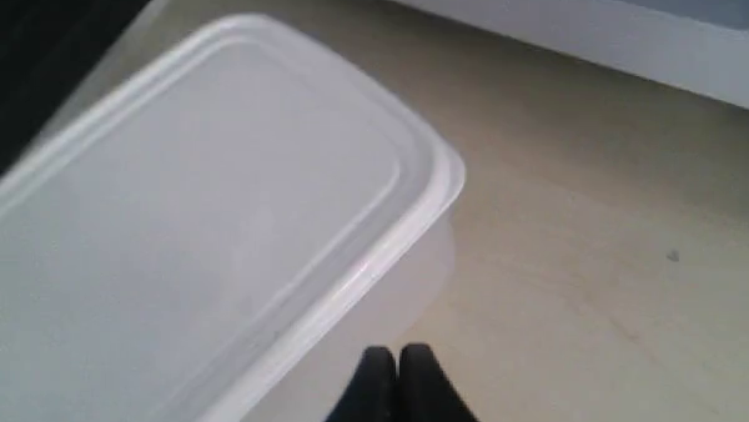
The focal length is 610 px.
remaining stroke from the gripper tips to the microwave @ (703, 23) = 116 millimeters
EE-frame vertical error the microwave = Up by 62 millimeters
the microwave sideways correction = Right by 105 millimeters
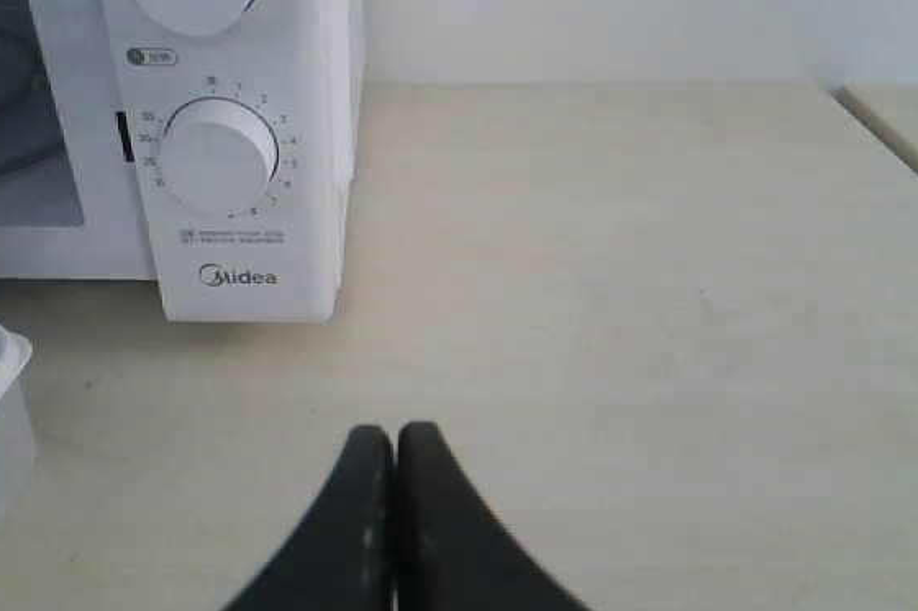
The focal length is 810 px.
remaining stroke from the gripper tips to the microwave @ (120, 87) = 220 millimeters
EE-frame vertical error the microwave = Up by 26 millimeters
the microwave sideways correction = Left by 104 millimeters
